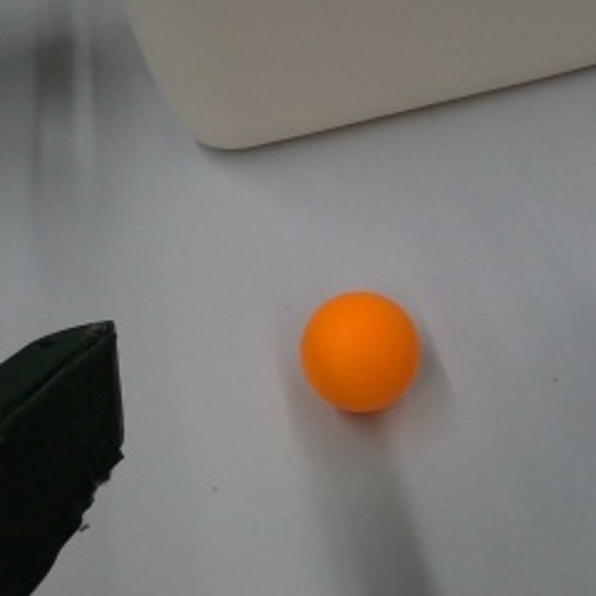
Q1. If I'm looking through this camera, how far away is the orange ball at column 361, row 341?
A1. The orange ball at column 361, row 341 sits about 16.7 centimeters away.

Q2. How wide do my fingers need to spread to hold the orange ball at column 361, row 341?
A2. That'd be about 3.8 centimeters.

